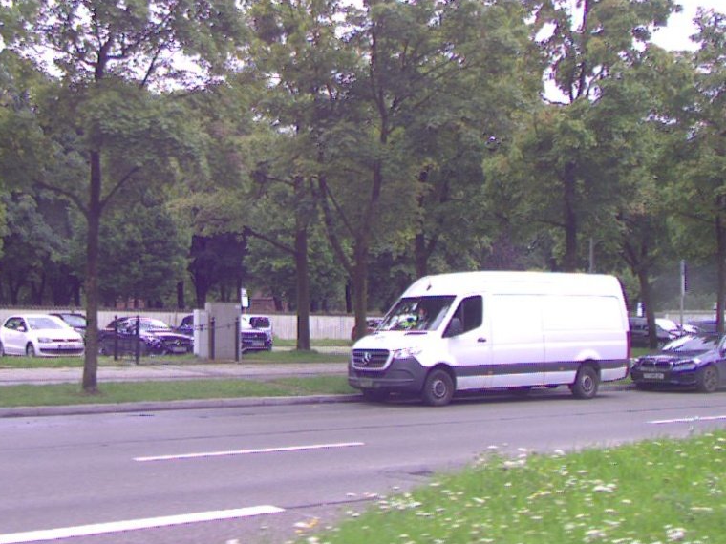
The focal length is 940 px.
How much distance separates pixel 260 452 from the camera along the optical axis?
32.8ft

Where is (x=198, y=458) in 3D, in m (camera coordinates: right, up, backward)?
(-1.72, -1.89, -9.70)

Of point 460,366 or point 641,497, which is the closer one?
point 641,497

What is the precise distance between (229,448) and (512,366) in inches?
419

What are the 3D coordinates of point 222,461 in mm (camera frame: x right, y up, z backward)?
(-1405, -1822, -9264)

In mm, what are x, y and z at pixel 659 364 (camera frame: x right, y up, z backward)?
(7007, -2161, -24522)

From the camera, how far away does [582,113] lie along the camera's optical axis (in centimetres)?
2446

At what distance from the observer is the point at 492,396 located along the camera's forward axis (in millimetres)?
19003

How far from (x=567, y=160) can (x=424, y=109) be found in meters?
7.37

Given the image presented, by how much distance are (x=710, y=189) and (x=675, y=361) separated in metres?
8.83

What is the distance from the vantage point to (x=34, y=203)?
2358 inches

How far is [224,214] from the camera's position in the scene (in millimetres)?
27658

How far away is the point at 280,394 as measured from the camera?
1858cm

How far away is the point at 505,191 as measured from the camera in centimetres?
2894

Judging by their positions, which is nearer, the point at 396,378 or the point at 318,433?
the point at 318,433

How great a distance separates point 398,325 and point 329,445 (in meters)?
8.23

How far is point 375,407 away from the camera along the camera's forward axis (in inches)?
637

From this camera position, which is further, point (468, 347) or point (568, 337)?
point (568, 337)

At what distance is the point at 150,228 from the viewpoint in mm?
49039

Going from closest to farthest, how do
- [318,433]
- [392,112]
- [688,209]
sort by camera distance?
[318,433]
[392,112]
[688,209]

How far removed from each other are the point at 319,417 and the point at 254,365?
9.39 meters

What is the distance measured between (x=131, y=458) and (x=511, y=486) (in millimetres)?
4176

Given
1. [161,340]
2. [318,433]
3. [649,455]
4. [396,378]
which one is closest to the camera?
[649,455]
